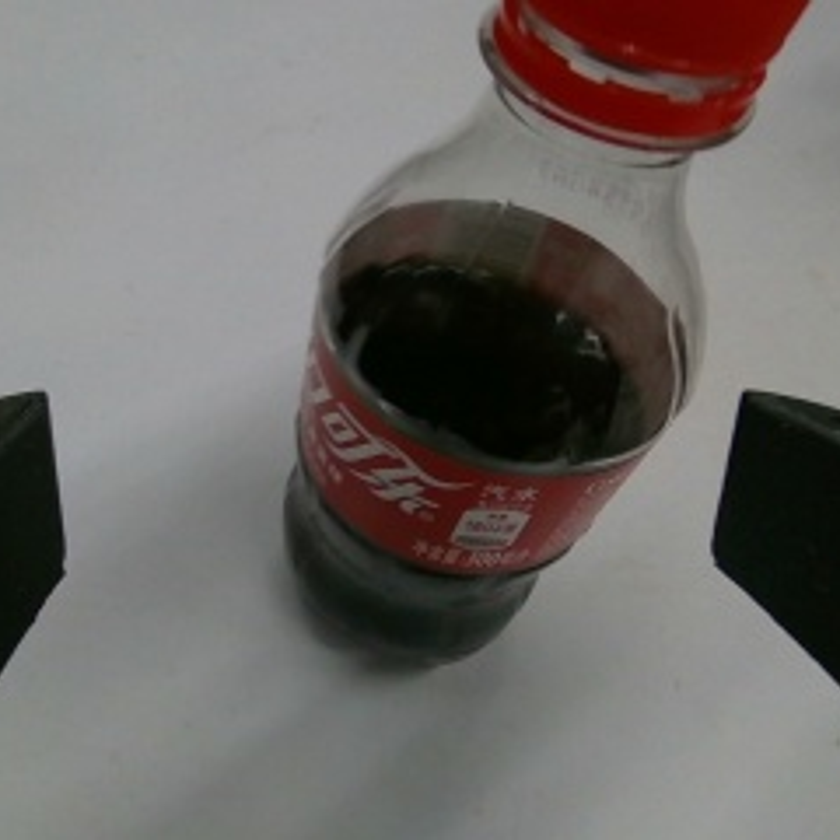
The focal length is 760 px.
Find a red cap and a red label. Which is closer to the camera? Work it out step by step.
Red cap: at (645, 68), depth ≈ 9.7 cm
Red label: at (477, 519), depth ≈ 13.8 cm
Comparison: 9.7 < 13.8
Closer: red cap
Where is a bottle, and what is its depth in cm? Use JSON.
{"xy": [502, 365], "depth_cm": 12.3}
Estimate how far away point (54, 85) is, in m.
0.309
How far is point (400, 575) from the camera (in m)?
0.157
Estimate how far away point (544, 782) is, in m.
0.180
